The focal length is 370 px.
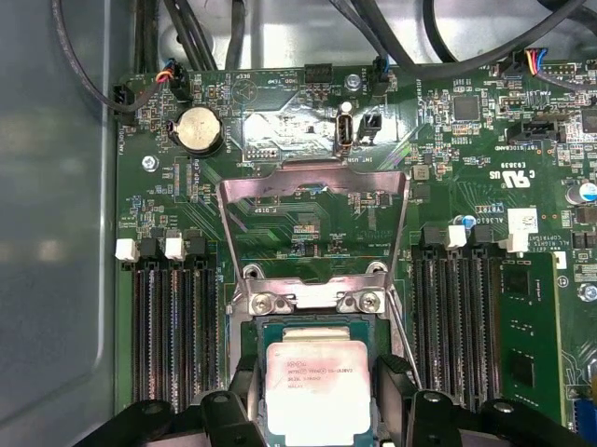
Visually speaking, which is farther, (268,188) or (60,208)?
(268,188)

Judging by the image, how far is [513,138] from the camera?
0.164m

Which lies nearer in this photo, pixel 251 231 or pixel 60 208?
pixel 60 208

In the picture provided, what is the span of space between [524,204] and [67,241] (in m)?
0.192

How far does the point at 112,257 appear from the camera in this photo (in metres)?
0.166

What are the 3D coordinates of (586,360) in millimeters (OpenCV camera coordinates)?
(127, 58, 160)

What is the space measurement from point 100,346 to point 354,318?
11.0 cm

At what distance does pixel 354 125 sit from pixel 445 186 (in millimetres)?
50

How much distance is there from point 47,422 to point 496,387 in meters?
0.173

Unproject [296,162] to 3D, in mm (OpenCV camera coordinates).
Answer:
(0, -28, 162)

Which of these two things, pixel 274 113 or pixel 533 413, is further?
pixel 274 113

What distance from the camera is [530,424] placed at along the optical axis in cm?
9.5

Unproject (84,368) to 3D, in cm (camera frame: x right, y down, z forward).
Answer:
(-8.5, 5.6, 14.6)

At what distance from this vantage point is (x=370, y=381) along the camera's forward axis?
0.502 feet

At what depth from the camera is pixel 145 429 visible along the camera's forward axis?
9.6 cm

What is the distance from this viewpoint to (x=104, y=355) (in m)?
0.160

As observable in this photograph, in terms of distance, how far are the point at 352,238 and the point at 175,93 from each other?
0.102 m

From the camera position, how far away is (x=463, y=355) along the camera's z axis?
159mm

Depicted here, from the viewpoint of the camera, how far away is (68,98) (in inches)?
5.55

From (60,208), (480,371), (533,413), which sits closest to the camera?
(533,413)

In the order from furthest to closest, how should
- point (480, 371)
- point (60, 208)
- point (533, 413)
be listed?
1. point (480, 371)
2. point (60, 208)
3. point (533, 413)

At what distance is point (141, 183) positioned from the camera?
17.0cm

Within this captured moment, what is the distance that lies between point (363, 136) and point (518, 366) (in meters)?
0.114
